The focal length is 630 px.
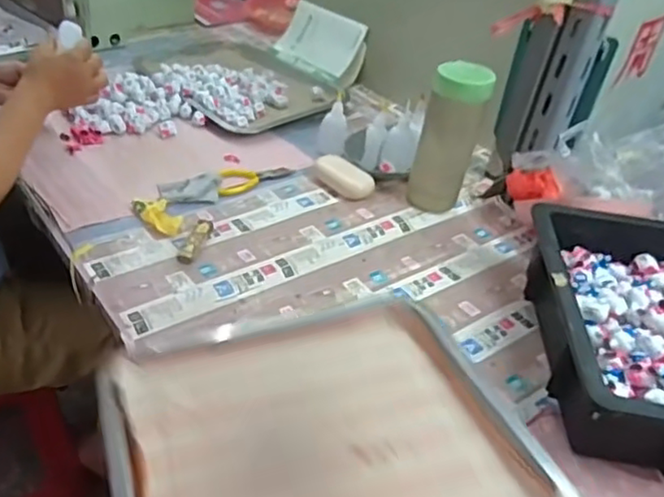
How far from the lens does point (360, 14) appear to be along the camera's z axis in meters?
1.111

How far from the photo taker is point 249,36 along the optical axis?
4.249 ft

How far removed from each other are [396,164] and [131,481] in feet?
1.958

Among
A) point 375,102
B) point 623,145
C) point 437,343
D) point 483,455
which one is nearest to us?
point 483,455

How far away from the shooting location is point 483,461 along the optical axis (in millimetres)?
491

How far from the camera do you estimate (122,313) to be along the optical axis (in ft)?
2.065

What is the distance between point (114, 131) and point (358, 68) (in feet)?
1.486

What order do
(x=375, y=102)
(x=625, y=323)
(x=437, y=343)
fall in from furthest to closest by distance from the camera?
(x=375, y=102) > (x=625, y=323) > (x=437, y=343)

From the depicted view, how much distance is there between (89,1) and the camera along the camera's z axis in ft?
3.554

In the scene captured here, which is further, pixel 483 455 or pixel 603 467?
pixel 603 467

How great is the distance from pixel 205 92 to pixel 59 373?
493mm

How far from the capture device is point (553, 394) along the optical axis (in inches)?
25.42

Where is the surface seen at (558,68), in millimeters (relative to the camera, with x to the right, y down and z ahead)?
(269, -218, 830)

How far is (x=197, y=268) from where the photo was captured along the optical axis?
705 millimetres

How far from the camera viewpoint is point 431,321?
592 mm

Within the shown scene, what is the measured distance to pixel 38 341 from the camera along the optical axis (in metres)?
0.828

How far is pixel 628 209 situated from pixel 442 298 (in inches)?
9.68

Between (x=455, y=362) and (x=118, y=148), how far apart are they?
1.880 ft

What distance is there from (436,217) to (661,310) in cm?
28.0

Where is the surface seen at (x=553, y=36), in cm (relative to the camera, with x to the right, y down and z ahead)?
(25.7, -25.1, 81.3)

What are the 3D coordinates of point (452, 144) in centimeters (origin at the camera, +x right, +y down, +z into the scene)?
(14.6, -13.1, 83.4)

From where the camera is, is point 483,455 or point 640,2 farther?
point 640,2

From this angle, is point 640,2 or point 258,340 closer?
point 258,340
